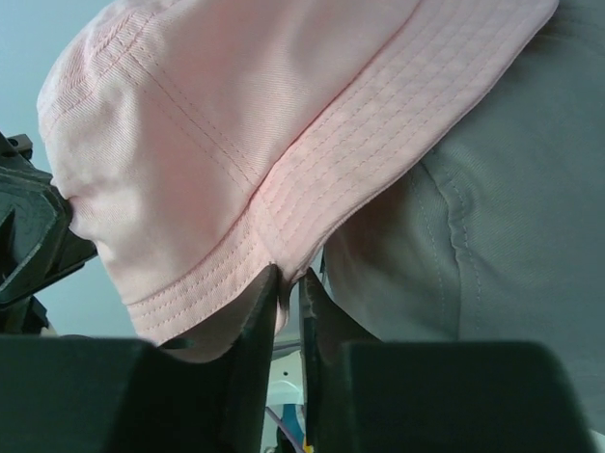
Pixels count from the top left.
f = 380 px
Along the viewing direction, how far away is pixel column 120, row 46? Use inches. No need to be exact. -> 5 in.
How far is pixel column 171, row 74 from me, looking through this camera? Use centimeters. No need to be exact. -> 13 cm.
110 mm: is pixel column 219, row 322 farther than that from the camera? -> No.
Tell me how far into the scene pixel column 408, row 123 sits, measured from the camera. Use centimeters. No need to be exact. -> 12 cm.
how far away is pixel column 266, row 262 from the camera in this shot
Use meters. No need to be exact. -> 0.14 m.
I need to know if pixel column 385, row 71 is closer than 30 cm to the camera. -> Yes.
